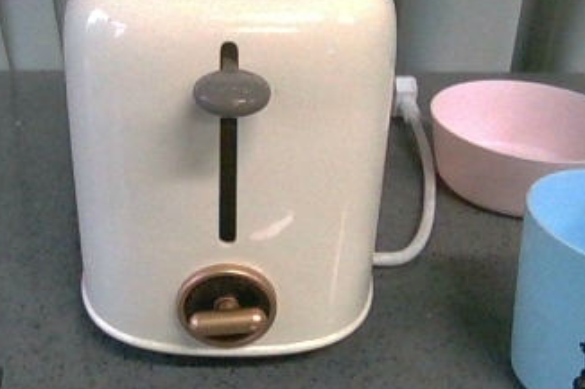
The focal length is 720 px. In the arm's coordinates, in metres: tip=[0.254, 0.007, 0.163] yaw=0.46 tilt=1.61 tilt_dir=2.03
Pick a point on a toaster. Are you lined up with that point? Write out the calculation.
Toaster: at (228, 129)
Where the gripper would land if lowered straight down: below the picture
Gap right in the picture ≈ -0.003 m
Gap up in the picture ≈ 0.136 m
Picture right, in the arm's axes = (cos(yaw), sin(yaw)) = (cos(0.46), sin(0.46)) = (0.896, 0.444)
Picture up, in the arm's axes = (-sin(yaw), cos(yaw)) = (-0.444, 0.896)
Move = gap right × picture right + gap up × picture up = -0.003 × (0.896, 0.444) + 0.136 × (-0.444, 0.896) = (-0.063, 0.121) m
Target = tip + move = (0.254, 0.007) + (-0.063, 0.121) = (0.191, 0.128) m
Length of the move = √((-0.063)² + 0.121²) = 0.136 m
Lined up (within 0.02 m)? 0.136 ≥ 0.02, so no
